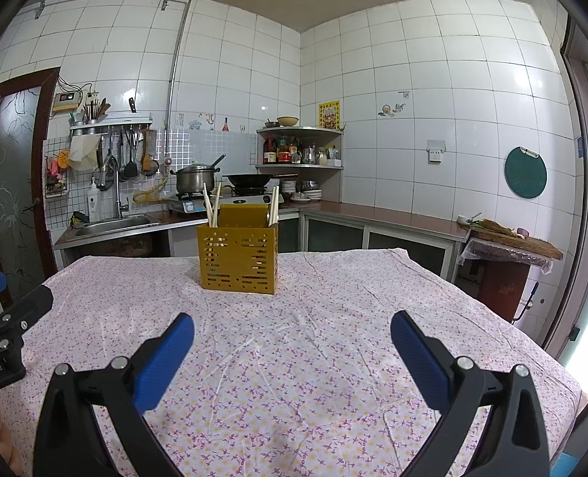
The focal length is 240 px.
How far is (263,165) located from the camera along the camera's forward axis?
1991mm

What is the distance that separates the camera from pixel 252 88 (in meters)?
1.81

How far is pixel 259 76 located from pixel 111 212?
5.534 feet

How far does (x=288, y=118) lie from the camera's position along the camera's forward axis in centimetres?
179.5

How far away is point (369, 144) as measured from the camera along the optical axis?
1.79 meters

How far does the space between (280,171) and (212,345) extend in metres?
1.98

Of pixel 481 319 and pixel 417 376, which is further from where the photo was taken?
pixel 481 319

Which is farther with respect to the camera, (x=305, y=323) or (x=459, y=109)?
(x=459, y=109)

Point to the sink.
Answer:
(113, 225)

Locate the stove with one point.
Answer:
[228, 200]

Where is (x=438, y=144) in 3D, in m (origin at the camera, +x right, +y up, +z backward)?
(1.032, 0.677, -1.386)

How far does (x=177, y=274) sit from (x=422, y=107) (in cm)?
185.3

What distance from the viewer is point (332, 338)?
0.32 meters

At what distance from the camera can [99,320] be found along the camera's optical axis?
287mm

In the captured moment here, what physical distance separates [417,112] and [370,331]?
1.75 meters

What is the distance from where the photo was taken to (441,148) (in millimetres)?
1374

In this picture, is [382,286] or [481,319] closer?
[481,319]

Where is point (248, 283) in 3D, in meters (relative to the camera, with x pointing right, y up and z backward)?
(-0.089, -0.087, -0.452)

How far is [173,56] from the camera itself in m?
1.24
